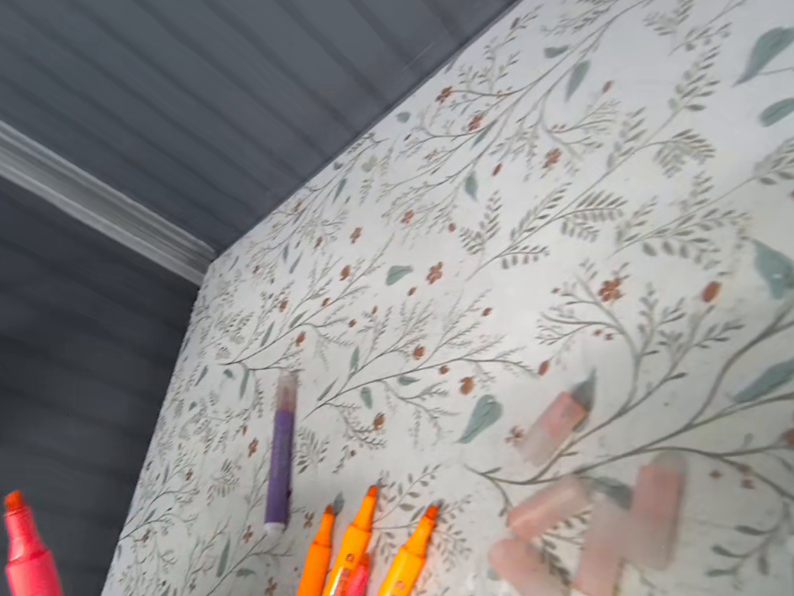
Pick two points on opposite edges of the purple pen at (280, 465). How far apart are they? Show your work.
Physical size: about 13.6 cm
Edges: (275, 532), (288, 373)
Apparent size = sqrt((288 - 275)^2 + (532 - 373)^2) = 160 px
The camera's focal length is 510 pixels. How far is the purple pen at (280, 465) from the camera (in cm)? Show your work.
Depth = focal length * physical size / apparent size = 510 * 13.6 / 160 = 43.4 cm
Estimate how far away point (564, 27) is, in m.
0.387
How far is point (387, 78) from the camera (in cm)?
56.1
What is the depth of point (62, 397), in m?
0.682
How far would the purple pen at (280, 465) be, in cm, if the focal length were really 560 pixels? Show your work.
Depth = focal length * physical size / apparent size = 560 * 13.6 / 160 = 47.6 cm
